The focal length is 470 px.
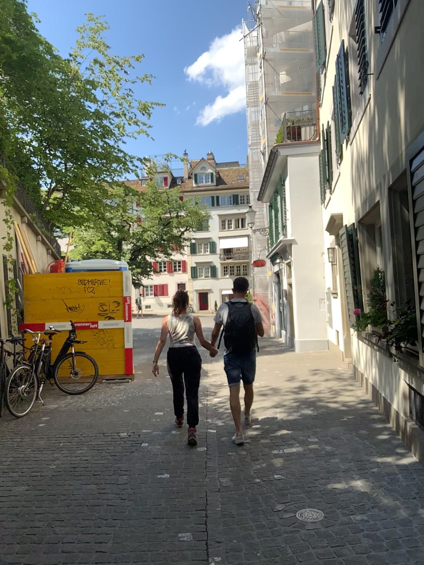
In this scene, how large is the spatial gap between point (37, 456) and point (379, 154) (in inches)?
174

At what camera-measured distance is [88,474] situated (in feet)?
13.4

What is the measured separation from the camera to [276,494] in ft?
11.6

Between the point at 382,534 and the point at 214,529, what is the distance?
3.40 feet

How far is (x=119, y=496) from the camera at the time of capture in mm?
3613

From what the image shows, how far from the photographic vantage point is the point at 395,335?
4125 mm

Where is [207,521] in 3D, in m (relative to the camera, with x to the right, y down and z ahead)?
(-0.04, 1.62, 3.19)

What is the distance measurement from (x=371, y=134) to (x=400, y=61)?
1.15m

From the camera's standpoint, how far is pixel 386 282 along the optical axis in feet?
15.8

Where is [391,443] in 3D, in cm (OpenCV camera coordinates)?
(163, 149, 434)

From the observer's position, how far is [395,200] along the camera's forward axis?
4.28 metres

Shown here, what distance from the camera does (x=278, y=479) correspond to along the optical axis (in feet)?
12.5

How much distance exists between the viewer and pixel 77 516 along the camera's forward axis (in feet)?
10.8

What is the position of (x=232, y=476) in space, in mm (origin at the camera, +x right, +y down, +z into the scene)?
(158, 1630, 3943)

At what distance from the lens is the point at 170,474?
4043 millimetres
